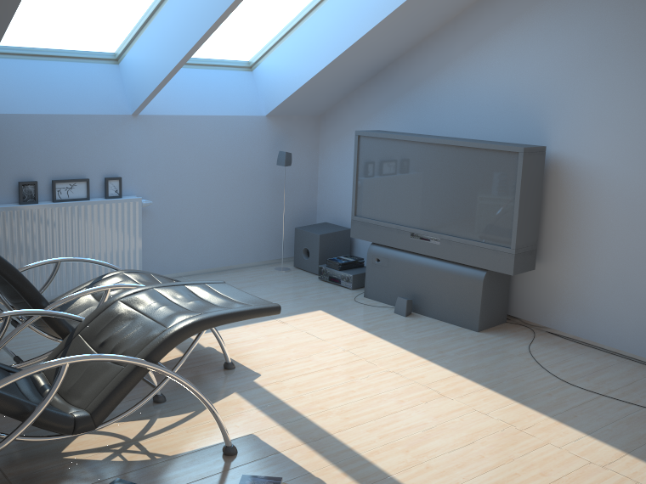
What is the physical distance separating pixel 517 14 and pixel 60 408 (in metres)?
4.35

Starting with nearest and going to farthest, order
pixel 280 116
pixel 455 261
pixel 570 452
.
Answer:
pixel 570 452 < pixel 455 261 < pixel 280 116

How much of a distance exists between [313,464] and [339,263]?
336cm

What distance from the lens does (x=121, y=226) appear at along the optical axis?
6.51 metres

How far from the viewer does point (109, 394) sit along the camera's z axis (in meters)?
3.38

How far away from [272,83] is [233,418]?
12.9ft

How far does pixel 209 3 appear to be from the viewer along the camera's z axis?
534 cm

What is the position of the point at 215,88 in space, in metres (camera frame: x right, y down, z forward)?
(-1.02, -1.45, 7.13)

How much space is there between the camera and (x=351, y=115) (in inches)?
292

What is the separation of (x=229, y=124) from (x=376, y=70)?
4.84 ft

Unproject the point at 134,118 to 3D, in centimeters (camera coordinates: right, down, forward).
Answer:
(-162, -107, 653)

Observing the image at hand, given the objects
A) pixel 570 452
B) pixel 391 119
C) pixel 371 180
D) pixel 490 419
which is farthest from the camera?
pixel 391 119

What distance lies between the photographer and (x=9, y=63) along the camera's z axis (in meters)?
6.04

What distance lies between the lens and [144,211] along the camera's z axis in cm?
675

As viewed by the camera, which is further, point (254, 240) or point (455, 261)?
point (254, 240)

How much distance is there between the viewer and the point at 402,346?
5.43 meters

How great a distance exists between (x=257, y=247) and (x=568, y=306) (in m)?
3.19

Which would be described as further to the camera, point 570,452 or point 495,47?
point 495,47

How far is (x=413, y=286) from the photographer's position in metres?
6.23

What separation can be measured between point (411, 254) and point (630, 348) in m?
1.84

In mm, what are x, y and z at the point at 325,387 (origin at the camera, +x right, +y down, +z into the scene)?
(19, 893, 4649)

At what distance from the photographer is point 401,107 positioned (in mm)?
6853
